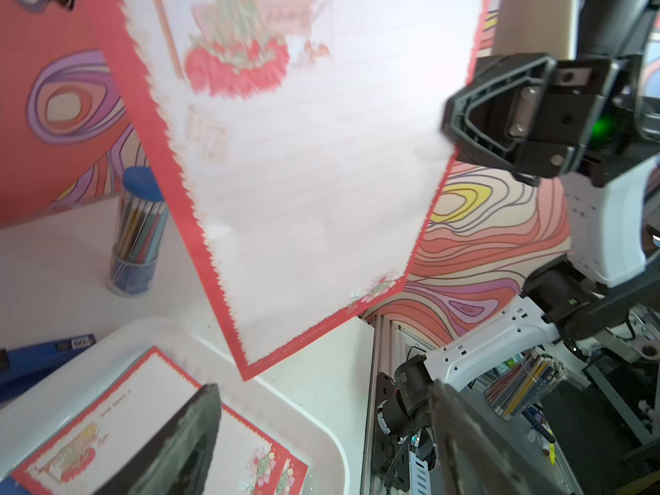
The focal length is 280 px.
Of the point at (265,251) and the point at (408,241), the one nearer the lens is the point at (265,251).
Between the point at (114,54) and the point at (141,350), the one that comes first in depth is the point at (114,54).
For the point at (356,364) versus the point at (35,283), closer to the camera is the point at (35,283).
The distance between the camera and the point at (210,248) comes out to 116 mm.
